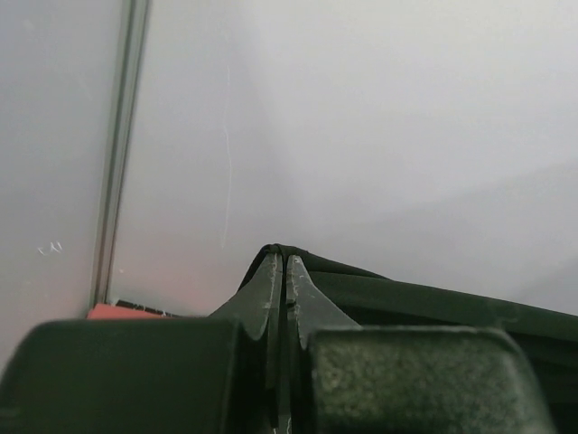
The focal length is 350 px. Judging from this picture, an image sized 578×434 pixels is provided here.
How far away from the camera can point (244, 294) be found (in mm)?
100

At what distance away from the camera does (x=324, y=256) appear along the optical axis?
76.8cm

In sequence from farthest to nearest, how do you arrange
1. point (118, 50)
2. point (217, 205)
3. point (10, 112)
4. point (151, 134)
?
1. point (217, 205)
2. point (151, 134)
3. point (118, 50)
4. point (10, 112)

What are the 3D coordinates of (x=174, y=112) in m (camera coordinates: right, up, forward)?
(-0.208, 0.194, 0.630)

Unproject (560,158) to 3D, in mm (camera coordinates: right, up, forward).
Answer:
(521, 119, 671)

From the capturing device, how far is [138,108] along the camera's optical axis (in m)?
0.63

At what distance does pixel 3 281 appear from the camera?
1.485ft

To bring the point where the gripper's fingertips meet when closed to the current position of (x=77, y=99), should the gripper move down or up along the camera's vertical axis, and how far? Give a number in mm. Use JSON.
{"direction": "up", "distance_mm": 191}

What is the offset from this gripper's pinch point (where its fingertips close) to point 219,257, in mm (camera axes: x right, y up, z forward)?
(-152, -62, 623)

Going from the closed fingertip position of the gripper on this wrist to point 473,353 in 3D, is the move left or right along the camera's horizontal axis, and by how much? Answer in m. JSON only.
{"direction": "right", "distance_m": 0.019}

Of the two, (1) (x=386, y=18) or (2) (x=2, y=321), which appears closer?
(2) (x=2, y=321)

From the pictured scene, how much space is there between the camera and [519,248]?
760 millimetres

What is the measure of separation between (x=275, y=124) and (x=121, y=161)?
299 mm

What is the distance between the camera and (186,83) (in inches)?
23.93

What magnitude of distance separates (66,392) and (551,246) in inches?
36.88

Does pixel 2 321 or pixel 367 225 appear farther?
pixel 367 225

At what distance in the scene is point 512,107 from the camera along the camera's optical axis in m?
0.63

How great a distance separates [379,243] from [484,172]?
0.811ft

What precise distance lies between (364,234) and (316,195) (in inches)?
5.39

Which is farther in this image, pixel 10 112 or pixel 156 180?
pixel 156 180

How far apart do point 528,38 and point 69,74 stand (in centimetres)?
70.7

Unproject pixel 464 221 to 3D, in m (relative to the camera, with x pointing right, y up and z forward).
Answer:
(0.363, -0.002, 0.730)

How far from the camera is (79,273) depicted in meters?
0.68

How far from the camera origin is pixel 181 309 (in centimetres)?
84.7

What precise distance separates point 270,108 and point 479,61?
36.6cm

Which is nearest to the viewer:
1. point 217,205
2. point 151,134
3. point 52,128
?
point 52,128

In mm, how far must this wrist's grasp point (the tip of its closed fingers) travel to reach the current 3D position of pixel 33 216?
479
